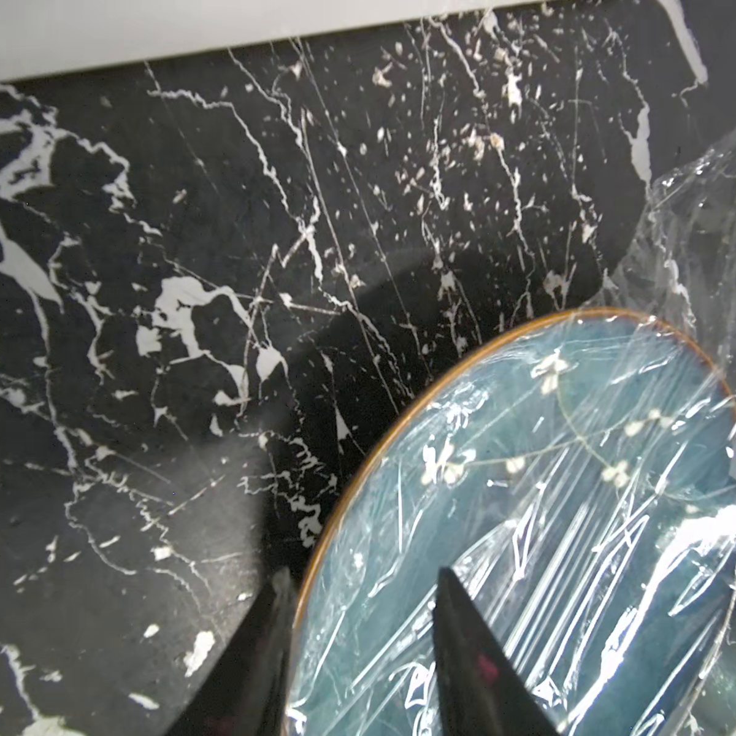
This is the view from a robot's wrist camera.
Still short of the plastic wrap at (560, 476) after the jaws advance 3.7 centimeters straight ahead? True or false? True.
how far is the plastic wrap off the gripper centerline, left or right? 7.8 centimeters right.
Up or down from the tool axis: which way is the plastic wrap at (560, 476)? Down.
